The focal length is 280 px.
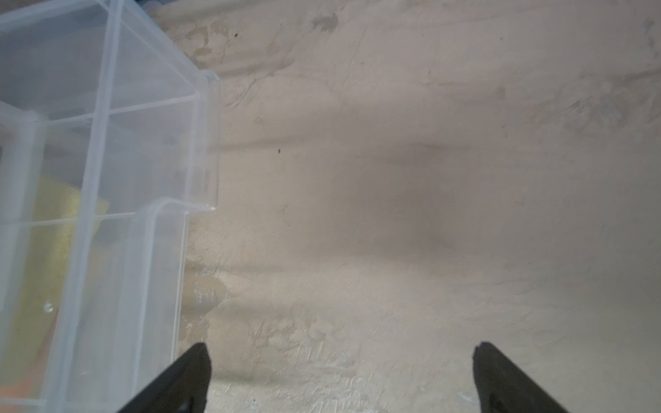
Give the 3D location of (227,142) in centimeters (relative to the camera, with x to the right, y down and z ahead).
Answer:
(-8.4, -5.0, 23.7)

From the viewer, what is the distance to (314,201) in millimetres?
204

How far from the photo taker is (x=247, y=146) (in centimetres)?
23.0

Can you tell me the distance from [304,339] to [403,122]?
152 mm

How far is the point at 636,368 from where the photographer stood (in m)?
0.137

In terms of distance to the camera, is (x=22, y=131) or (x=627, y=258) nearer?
(x=627, y=258)

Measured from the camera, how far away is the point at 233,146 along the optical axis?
23.4cm

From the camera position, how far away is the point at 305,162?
0.212 m

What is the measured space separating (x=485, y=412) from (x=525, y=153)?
14.4 centimetres

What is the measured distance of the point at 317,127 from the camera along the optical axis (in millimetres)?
216

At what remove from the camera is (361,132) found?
0.205 meters

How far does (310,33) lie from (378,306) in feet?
0.681

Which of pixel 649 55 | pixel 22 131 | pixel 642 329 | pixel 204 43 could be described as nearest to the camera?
pixel 642 329

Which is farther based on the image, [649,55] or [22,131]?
[22,131]

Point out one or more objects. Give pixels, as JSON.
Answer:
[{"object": "yellow sponge", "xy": [43, 231]}]

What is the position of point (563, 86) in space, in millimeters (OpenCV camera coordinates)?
(148, -71, 172)

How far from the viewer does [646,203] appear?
149 mm

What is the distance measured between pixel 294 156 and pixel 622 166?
0.205m
